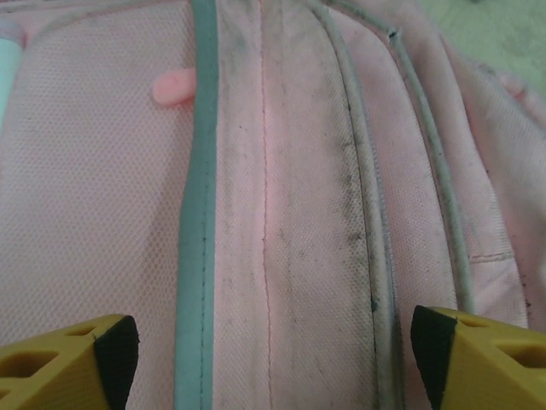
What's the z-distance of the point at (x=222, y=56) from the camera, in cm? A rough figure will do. Around 11 centimetres
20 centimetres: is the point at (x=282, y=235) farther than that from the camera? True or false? False
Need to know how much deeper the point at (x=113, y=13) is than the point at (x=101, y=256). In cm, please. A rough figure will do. Around 3 centimetres
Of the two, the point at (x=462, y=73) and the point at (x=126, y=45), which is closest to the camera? The point at (x=462, y=73)
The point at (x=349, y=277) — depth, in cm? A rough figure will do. Around 9 centimetres
